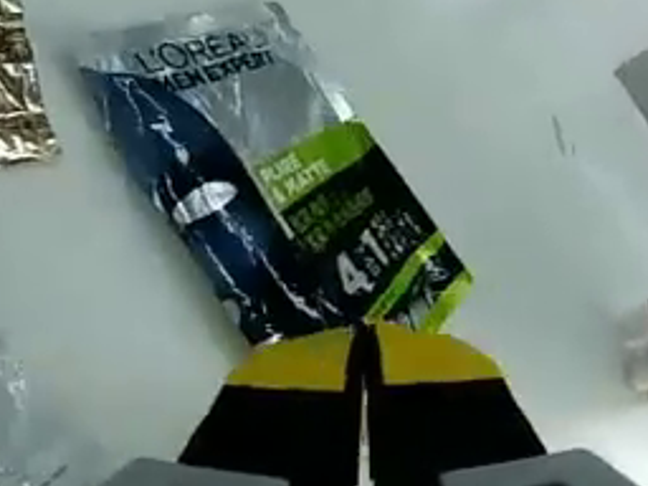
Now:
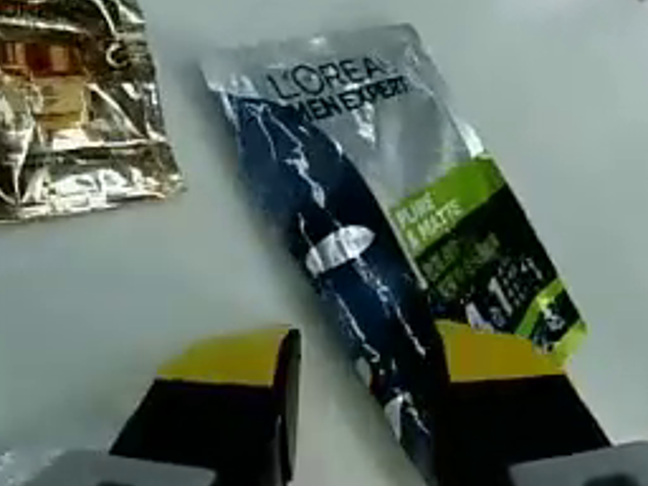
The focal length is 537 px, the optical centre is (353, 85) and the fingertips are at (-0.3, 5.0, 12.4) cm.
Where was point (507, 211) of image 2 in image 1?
[379, 170]
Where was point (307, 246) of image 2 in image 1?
[174, 200]
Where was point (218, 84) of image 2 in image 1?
[89, 62]
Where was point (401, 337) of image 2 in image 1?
[268, 282]
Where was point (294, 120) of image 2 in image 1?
[160, 90]
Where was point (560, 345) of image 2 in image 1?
[445, 296]
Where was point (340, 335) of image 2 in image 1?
[209, 279]
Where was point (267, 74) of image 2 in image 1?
[134, 52]
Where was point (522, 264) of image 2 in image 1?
[398, 218]
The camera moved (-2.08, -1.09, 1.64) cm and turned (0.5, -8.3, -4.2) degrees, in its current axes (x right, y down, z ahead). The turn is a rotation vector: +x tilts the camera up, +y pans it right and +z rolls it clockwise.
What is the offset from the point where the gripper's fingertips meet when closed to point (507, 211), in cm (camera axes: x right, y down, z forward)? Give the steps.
Match in image 1: (379, 170)
Lens distortion: too large to triangulate
Estimated depth ≈ 20.7 cm
Right of the camera ≈ 6.3 cm
Down from the camera ≈ 5.1 cm
Offset = (right, down, depth) − fingertips = (6.3, 5.1, 20.7) − (-0.3, 5.0, 12.4) = (6.6, 0.1, 8.3) cm
Between the fingers? no
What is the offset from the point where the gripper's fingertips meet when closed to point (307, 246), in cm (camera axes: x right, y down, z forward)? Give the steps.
Match in image 1: (174, 200)
Lens distortion: too large to triangulate
Estimated depth ≈ 13.8 cm
Right of the camera ≈ -1.2 cm
Down from the camera ≈ 4.3 cm
Offset = (right, down, depth) − fingertips = (-1.2, 4.3, 13.8) − (-0.3, 5.0, 12.4) = (-0.9, -0.7, 1.4) cm
Between the fingers? maybe
